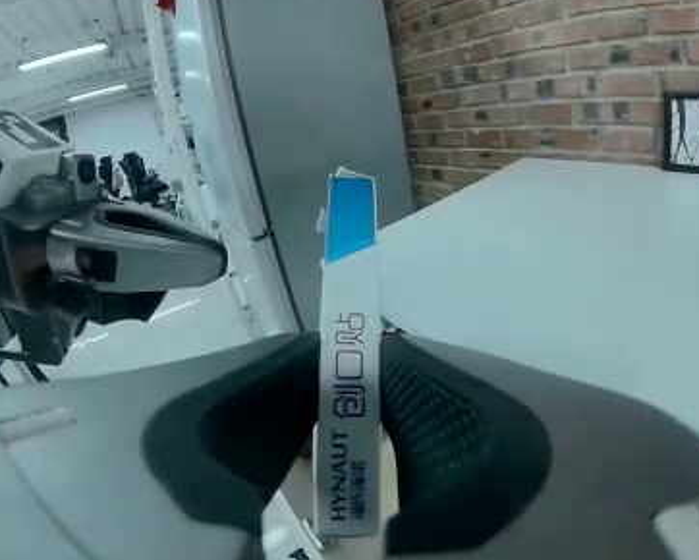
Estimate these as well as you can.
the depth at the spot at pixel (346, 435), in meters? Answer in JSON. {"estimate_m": 0.116}
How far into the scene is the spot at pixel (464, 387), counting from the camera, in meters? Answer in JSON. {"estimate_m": 0.079}
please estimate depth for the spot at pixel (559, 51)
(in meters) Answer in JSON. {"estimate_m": 0.408}
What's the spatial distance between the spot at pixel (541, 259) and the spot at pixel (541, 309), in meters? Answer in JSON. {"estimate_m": 0.084}
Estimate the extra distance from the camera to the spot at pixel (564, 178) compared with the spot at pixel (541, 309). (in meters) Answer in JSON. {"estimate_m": 0.223}
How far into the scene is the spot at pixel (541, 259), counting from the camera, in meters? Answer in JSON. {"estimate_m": 0.286}
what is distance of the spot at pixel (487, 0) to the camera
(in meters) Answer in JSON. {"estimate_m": 0.444}
